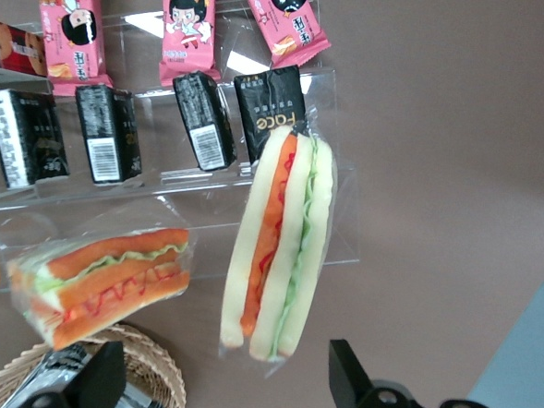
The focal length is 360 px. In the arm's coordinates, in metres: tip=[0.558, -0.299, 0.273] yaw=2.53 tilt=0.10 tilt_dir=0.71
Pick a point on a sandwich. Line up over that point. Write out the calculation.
Sandwich: at (275, 246)
Spot straight below the gripper: (236, 307)
Error right in the picture ≈ 0.022 m
Error up in the picture ≈ 0.024 m
Picture right, in the arm's axes = (cos(yaw), sin(yaw)) = (cos(2.53), sin(2.53)) = (-0.819, 0.574)
Picture up, in the arm's axes = (-sin(yaw), cos(yaw)) = (-0.574, -0.819)
Move = error right × picture right + error up × picture up = 0.022 × (-0.819, 0.574) + 0.024 × (-0.574, -0.819) = (-0.032, -0.007) m
New position = tip + move = (0.558, -0.299) + (-0.032, -0.007) = (0.526, -0.306) m
Distance to move = √((-0.032)² + (-0.007)²) = 0.033 m
Already lined up (within 0.02 m)? 0.033 ≥ 0.02, so no
